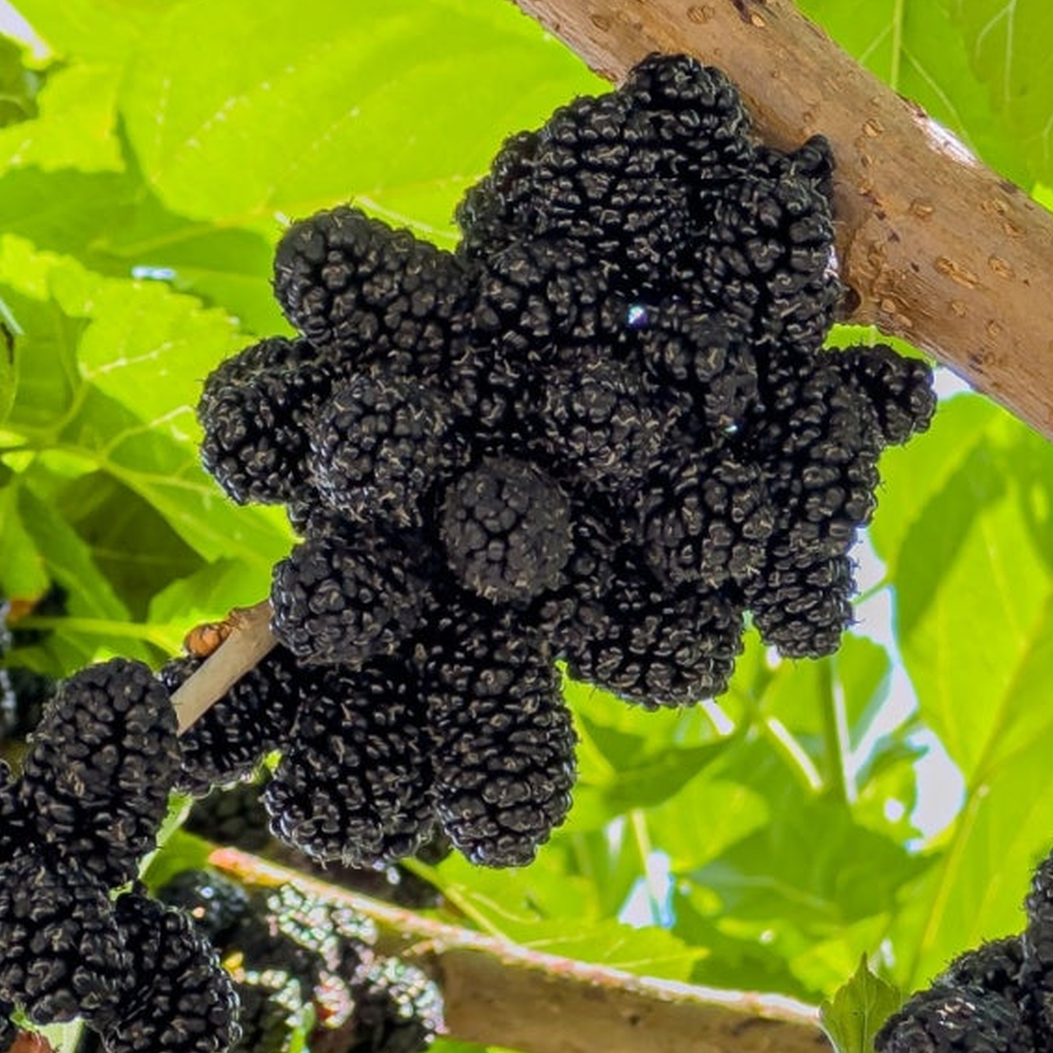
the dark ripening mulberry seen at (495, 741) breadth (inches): 0.6
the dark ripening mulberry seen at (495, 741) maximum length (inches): 1.0
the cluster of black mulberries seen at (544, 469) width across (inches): 2.7
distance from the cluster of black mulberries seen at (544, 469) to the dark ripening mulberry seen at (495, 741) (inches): 1.1
